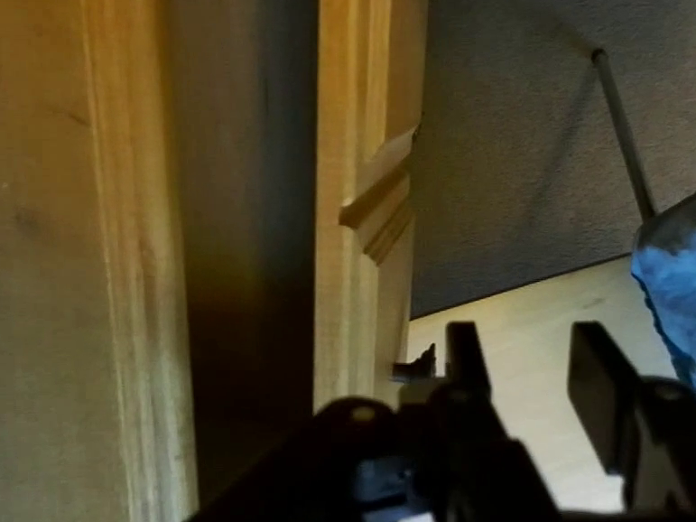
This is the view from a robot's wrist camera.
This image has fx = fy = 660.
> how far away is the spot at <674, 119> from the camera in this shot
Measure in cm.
About 84.9 cm
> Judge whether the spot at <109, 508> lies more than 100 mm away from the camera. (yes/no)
Yes
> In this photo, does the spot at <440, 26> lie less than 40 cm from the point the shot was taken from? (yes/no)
No
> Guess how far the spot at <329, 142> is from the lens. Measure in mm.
About 201 mm
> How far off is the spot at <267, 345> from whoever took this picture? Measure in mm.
About 379 mm
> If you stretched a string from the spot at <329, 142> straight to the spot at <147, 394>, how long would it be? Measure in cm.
About 10.3 cm
